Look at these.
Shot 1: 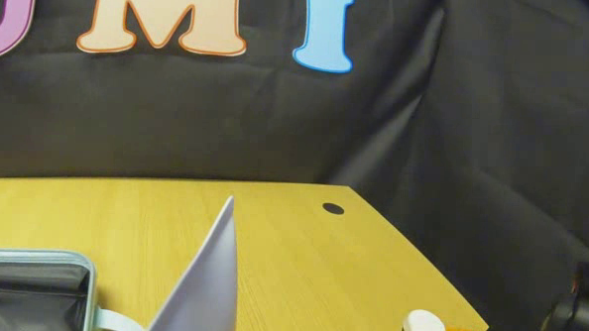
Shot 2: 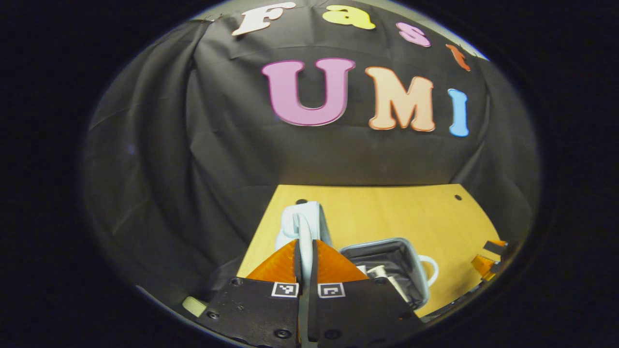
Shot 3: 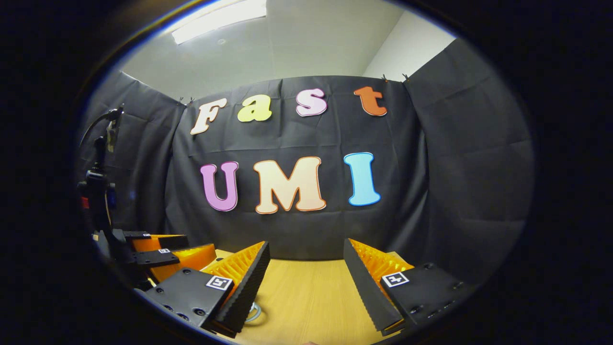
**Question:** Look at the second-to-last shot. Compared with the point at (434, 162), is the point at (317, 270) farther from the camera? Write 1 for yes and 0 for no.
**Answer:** 0

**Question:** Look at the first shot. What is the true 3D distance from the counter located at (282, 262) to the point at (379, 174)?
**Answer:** Approx. 51.9 centimetres.

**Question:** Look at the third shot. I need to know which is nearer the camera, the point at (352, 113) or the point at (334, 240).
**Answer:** The point at (334, 240).

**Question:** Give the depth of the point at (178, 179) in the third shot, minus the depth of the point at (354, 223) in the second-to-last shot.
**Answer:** 27.3 centimetres.

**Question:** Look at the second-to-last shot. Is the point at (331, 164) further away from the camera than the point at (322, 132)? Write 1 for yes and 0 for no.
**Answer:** 1

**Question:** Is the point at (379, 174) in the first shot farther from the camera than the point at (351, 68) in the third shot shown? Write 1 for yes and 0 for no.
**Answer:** 0

